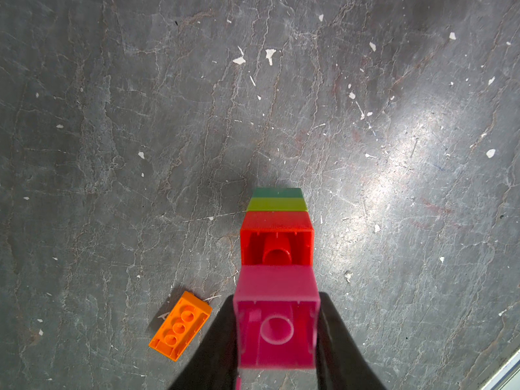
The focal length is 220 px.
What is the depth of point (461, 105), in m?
0.18
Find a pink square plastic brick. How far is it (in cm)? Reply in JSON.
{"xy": [276, 295], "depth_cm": 7.6}
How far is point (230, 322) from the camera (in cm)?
8.0
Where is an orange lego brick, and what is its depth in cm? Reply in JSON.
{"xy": [189, 315], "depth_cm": 21.4}
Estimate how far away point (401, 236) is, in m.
0.20
